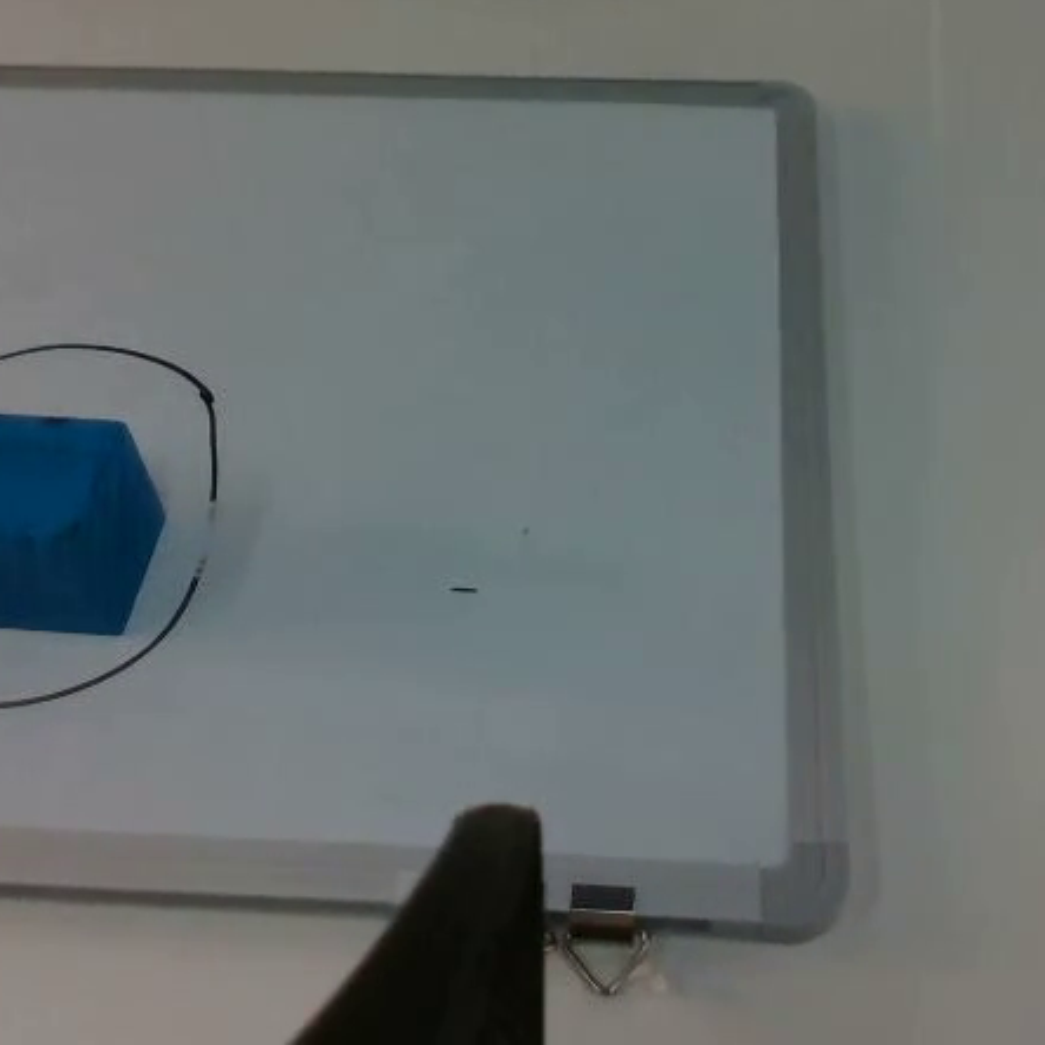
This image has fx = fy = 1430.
- To decrease the gap between the blue cube near <43, 516> and the metal binder clip by moving only the blue cube near <43, 516>, do I sweep it right or left in the image?
a. right
b. left
- a
- Passing an item from the spot of the blue cube near <43, 516> to the spot of the metal binder clip, which image direction does it move: right or left?
a. left
b. right
- b
- Holding which one near the lens would let the robot see less of the scene, the metal binder clip or the blue cube near <43, 516>?
a. the metal binder clip
b. the blue cube
- b
- If the gripper ignored the item closer to the image's bottom edge, which of the blue cube near <43, 516> or the metal binder clip would it pick?
a. the metal binder clip
b. the blue cube
- b
- Someone mistakenly called the bigger of these two the smaller one. Which did they call smaller, the blue cube near <43, 516> or the metal binder clip?
a. the blue cube
b. the metal binder clip
- a
